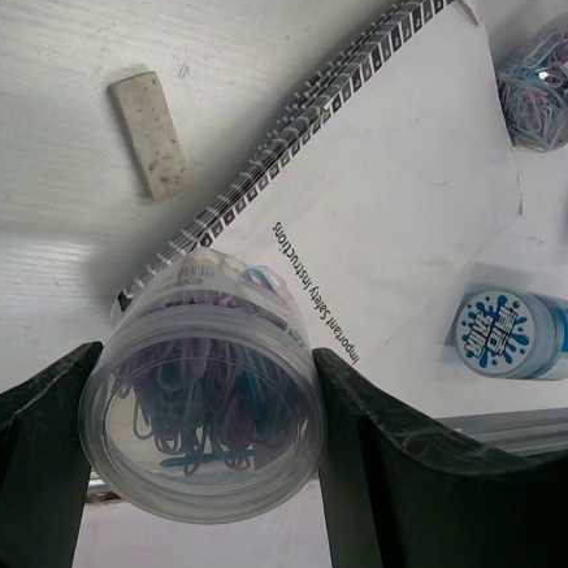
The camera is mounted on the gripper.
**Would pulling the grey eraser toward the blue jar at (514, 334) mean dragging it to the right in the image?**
yes

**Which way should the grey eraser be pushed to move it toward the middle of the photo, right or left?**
right

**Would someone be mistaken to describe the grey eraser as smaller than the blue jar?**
no

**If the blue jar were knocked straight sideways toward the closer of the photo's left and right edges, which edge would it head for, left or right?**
right

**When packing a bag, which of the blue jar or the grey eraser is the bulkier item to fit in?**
the blue jar

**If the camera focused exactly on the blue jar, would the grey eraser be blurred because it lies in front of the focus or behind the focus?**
in front of the focus

